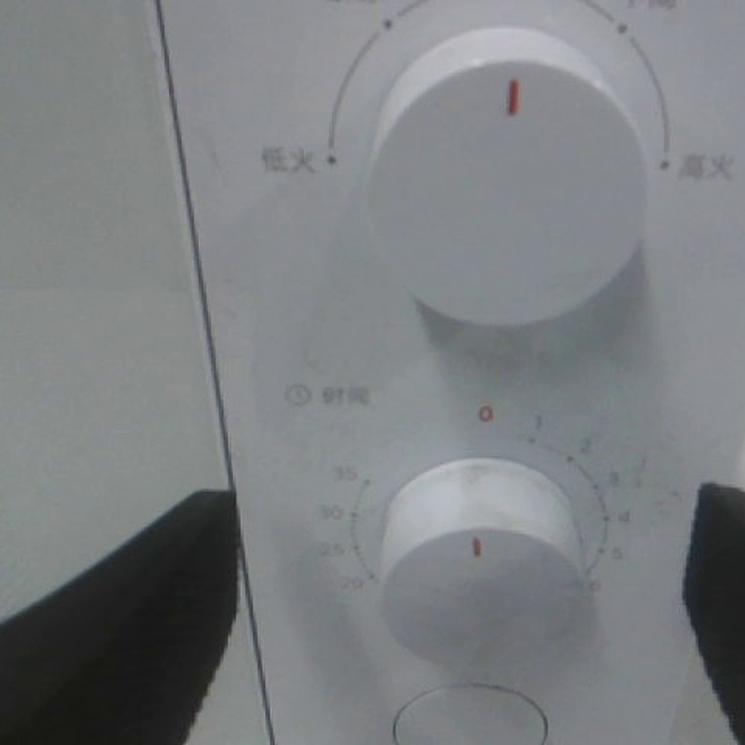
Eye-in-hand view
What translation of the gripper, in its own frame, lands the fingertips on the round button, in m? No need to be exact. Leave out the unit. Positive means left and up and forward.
[0.00, -0.07, 0.03]

